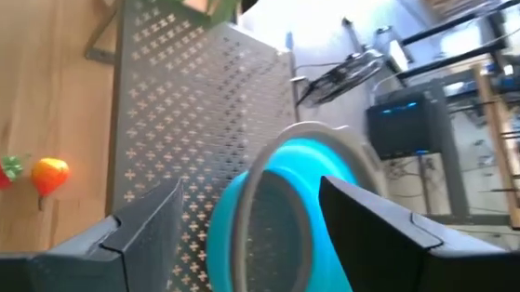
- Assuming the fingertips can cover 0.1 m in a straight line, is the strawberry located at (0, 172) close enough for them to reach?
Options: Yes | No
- No
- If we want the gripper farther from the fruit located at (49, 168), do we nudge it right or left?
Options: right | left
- right
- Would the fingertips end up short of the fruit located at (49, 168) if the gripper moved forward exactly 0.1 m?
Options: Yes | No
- Yes
